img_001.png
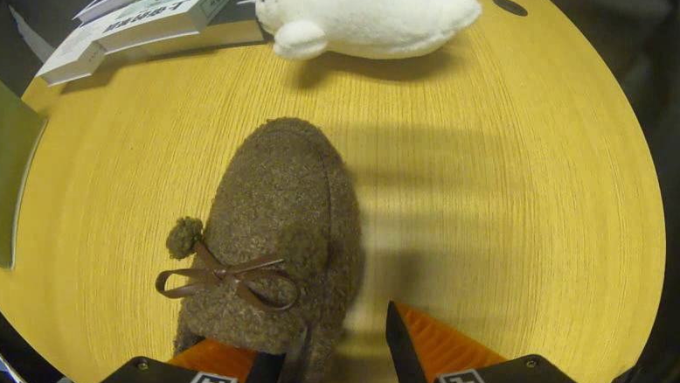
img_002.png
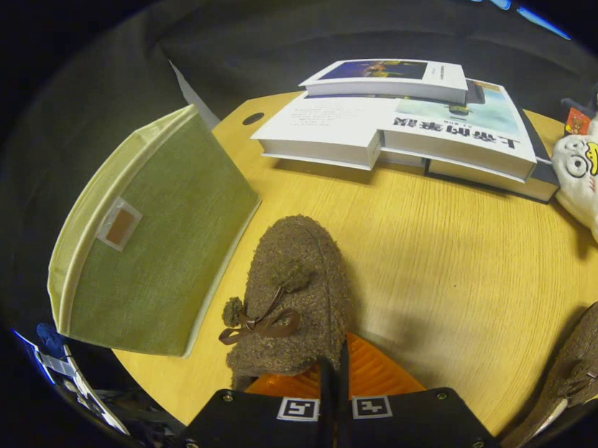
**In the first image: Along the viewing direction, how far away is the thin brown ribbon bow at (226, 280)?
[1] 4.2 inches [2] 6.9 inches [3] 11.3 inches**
1

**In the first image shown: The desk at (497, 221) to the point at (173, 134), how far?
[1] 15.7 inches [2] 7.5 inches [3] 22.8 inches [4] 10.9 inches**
4

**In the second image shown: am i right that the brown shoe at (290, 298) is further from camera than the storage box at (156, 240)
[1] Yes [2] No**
2

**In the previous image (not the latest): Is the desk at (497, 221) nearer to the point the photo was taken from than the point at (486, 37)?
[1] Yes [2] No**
1

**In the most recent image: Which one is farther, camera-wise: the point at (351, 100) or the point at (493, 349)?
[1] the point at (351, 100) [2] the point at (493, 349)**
1

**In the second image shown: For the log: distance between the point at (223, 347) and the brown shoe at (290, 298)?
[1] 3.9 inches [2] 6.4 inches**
2

